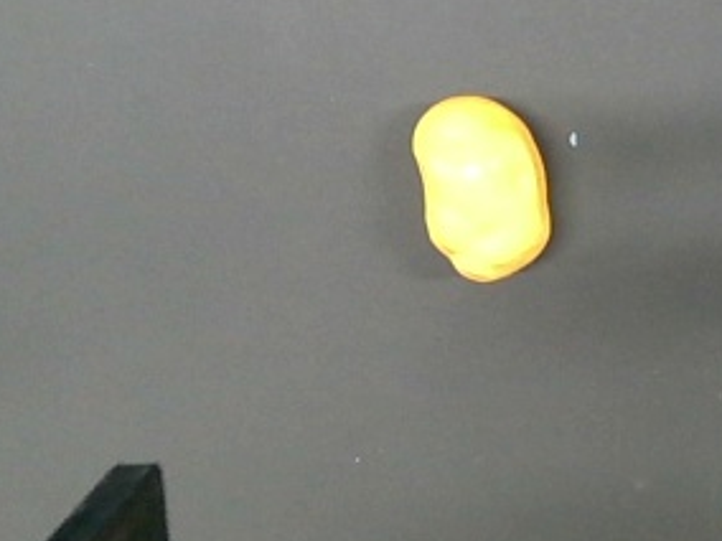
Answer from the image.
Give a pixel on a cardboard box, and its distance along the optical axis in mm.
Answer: The camera can't see the cardboard box from here.
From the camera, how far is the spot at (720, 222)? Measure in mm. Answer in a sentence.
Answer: The spot at (720, 222) has a depth from the camera of 507 mm.
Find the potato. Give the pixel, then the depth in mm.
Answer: (481, 189), 467 mm
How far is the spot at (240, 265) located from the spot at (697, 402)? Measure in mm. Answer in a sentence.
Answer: The direct distance between the spot at (240, 265) and the spot at (697, 402) works out to 264 mm.
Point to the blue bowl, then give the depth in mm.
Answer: I can't answer that: there isn't a blue bowl in the photo.
